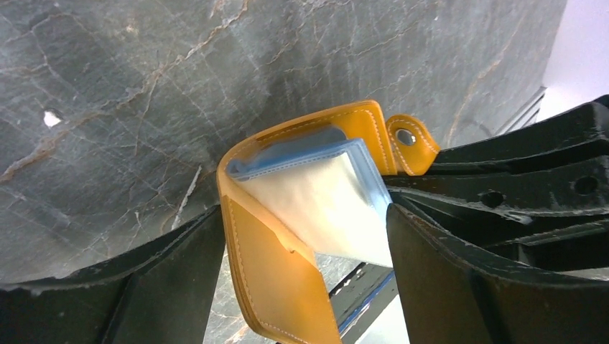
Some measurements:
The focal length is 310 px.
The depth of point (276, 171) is 14 cm.
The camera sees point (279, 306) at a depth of 12 cm.
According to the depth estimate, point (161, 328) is 8 cm from the camera.
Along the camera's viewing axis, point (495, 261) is 8 cm out.
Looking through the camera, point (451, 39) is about 26 cm away.
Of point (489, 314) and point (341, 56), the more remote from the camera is point (341, 56).
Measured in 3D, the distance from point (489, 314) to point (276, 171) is 9 cm.
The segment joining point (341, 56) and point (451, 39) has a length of 14 cm.
